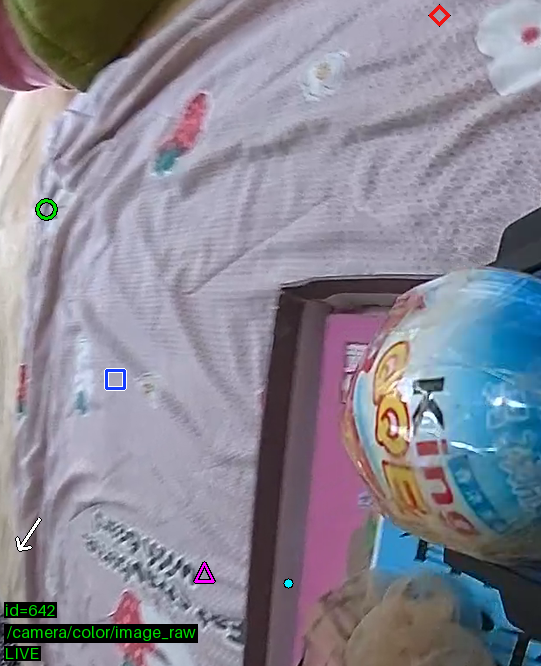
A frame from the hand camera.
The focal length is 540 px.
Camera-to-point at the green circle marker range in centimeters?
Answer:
68.0 centimetres.
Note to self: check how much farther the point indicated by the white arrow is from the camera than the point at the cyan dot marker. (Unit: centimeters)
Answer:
40.2 centimetres.
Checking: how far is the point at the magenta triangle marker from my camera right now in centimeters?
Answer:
34.5 centimetres.
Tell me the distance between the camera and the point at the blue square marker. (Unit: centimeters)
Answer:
45.9 centimetres.
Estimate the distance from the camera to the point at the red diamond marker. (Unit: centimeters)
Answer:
23.5 centimetres.
